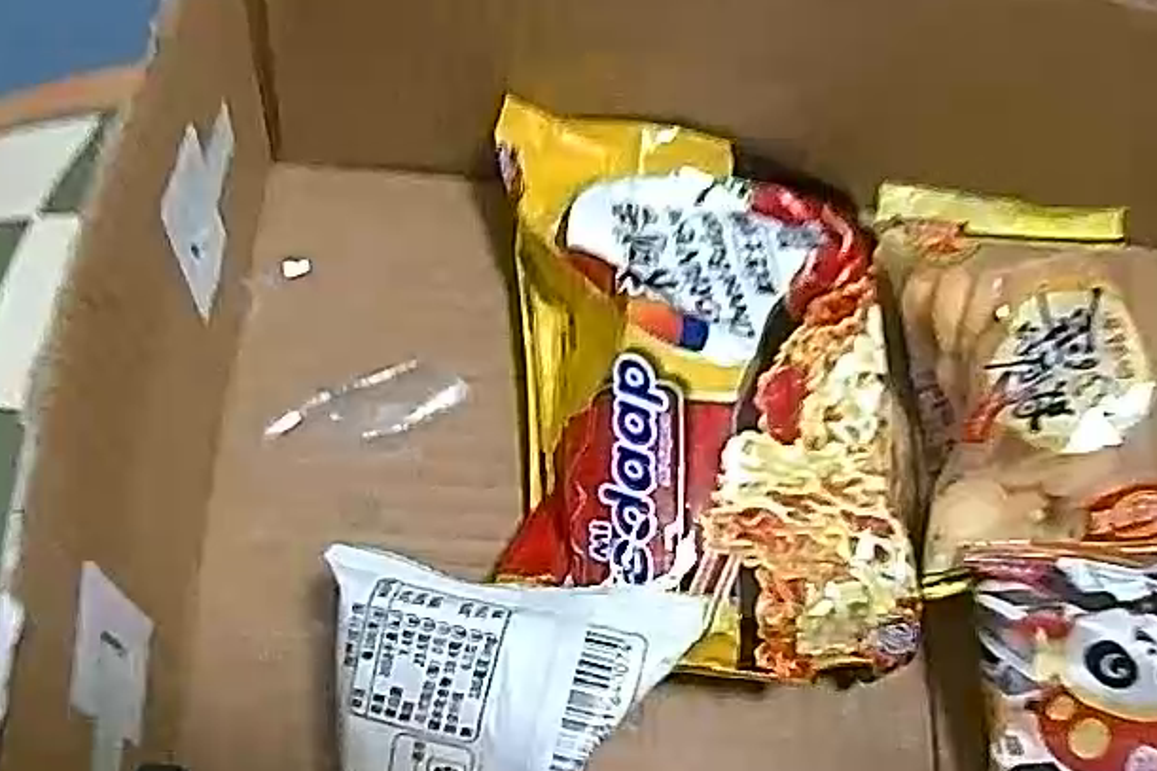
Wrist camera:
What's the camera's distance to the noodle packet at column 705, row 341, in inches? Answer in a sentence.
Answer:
The depth of the noodle packet at column 705, row 341 is 11.5 inches.
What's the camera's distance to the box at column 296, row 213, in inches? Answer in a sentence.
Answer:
The depth of the box at column 296, row 213 is 13.6 inches.
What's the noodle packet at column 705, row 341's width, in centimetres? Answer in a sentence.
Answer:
The physical width of the noodle packet at column 705, row 341 comes out to 10.1 centimetres.
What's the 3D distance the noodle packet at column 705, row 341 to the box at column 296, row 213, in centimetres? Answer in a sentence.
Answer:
A straight line from the noodle packet at column 705, row 341 to the box at column 296, row 213 would be 13.9 centimetres long.
